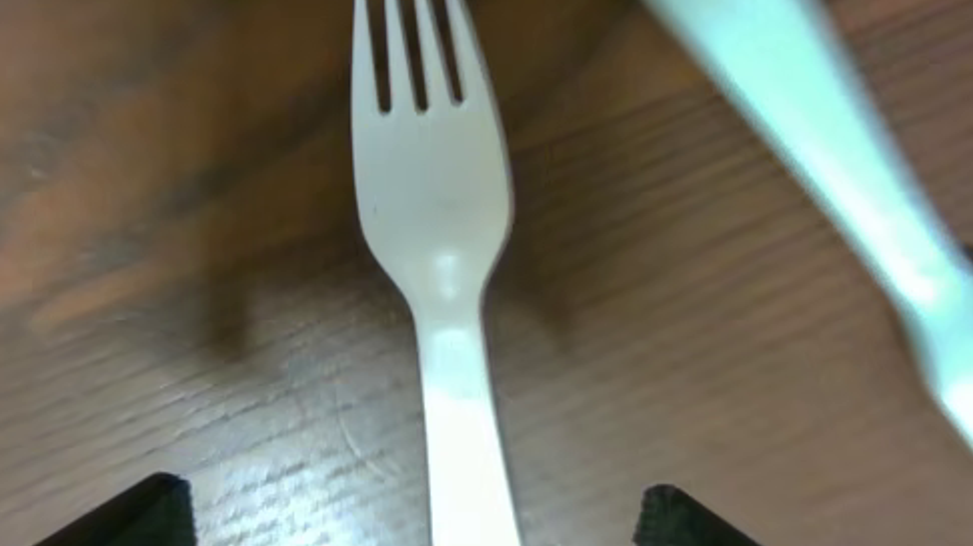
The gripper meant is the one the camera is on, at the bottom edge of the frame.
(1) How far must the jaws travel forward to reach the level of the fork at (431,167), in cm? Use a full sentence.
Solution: To be level with the fork at (431,167), the gripper must still advance 4.2 cm.
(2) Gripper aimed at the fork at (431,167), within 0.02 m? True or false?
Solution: False.
